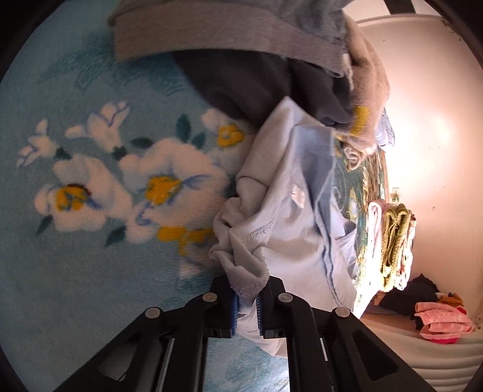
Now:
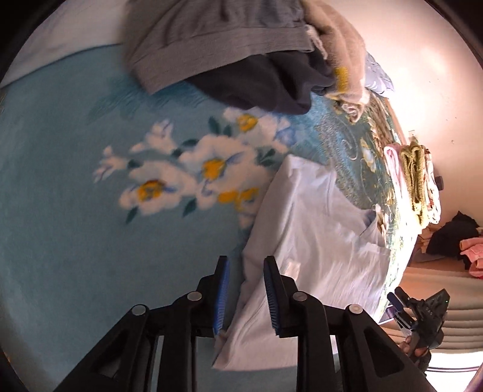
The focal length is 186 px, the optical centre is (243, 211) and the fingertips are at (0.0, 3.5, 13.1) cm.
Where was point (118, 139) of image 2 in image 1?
[59, 114]
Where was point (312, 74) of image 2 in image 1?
[332, 102]
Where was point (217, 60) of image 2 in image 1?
[221, 39]
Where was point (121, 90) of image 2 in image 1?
[92, 49]
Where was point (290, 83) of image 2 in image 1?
[303, 104]
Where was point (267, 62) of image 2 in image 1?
[283, 69]
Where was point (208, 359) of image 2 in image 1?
out of view
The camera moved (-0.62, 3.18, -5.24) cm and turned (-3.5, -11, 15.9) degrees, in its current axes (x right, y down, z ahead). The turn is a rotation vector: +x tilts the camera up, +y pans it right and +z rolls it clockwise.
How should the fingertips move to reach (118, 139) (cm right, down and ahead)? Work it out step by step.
Match in image 1: (59, 114)
Lens distortion: too large to triangulate
Depth by eye ~ 13.0 cm
Right of the camera ~ -11.2 cm
Down from the camera ~ -6.4 cm
From the fingertips = (right, down, depth) - fingertips = (-11.2, -6.4, 13.0) - (0.0, 3.5, 13.1) = (-11.2, -9.9, -0.1) cm
Would closing now pinch that exact spot? no
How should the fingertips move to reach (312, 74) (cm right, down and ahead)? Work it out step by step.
Match in image 1: (332, 102)
Lens distortion: too large to triangulate
Depth by eye ~ 18.7 cm
Right of the camera ~ 9.3 cm
Down from the camera ~ -18.5 cm
From the fingertips = (right, down, depth) - fingertips = (9.3, -18.5, 18.7) - (0.0, 3.5, 13.1) = (9.3, -22.0, 5.6) cm
Would closing now pinch that exact spot? no
